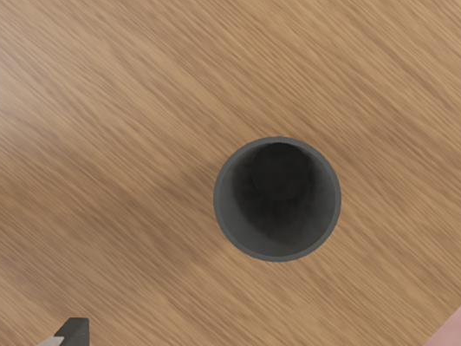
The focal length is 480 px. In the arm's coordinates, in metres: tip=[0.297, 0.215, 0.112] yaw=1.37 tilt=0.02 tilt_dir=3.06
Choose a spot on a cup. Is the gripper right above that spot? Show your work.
Cup: at (276, 199)
Spot straight below the gripper: (285, 195)
Offset right in the picture ≈ -0.007 m
Offset up in the picture ≈ -0.002 m
Picture right, in the arm's axes = (cos(yaw), sin(yaw)) = (cos(1.37), sin(1.37)) = (0.199, 0.980)
Picture up, in the arm's axes = (-sin(yaw), cos(yaw)) = (-0.980, 0.199)
Move = offset right · picture right + offset up · picture up = -0.007 · (0.199, 0.980) + (-0.002) · (-0.980, 0.199) = (0.001, -0.007) m
Goal = tip + move = (0.297, 0.215) + (0.001, -0.007) = (0.298, 0.208) m
Length of the move = √(0.001² + (-0.007)²) = 0.007 m
Lined up (within 0.02 m)? 0.007 < 0.02, so yes
